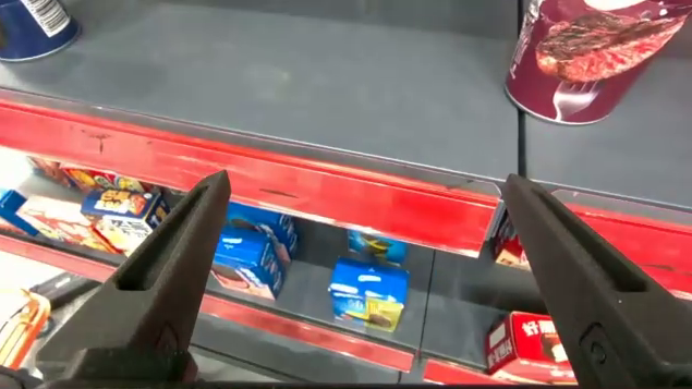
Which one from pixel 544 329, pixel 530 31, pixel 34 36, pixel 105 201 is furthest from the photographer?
pixel 105 201

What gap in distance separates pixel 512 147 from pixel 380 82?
99 mm

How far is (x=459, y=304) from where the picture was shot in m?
0.57

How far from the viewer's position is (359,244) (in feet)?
1.97

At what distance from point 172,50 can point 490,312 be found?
21.72 inches

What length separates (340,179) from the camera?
0.21 metres

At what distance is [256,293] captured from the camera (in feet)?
1.94

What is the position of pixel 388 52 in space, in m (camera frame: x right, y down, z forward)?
(0.032, -0.108, 0.269)

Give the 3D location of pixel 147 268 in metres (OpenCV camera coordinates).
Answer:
(-0.047, 0.017, 0.083)

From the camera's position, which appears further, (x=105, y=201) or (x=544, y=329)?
(x=105, y=201)

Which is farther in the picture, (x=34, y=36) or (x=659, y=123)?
(x=34, y=36)

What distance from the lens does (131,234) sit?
22.51 inches

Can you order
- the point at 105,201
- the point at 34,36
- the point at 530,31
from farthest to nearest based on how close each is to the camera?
the point at 105,201 > the point at 34,36 > the point at 530,31

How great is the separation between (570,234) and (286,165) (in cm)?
16.1

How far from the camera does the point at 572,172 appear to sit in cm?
19.6

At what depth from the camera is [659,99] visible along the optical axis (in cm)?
22.5

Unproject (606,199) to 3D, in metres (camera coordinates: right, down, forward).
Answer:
(0.136, 0.003, 0.185)

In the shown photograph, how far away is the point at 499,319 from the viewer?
1.644 ft

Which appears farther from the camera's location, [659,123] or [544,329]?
[544,329]

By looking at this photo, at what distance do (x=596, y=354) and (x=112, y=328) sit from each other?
0.10 m

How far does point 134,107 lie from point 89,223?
436 millimetres

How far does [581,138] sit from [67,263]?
857mm

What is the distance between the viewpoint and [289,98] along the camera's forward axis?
24.5 centimetres
